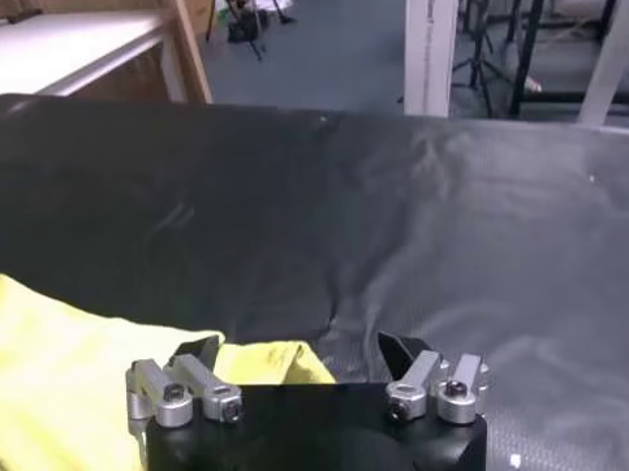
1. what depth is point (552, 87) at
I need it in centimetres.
It's about 231.4 centimetres away.
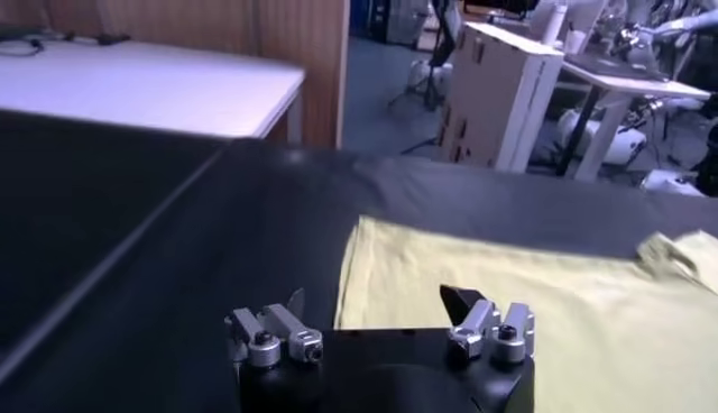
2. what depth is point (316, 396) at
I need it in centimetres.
It's about 13.4 centimetres away.
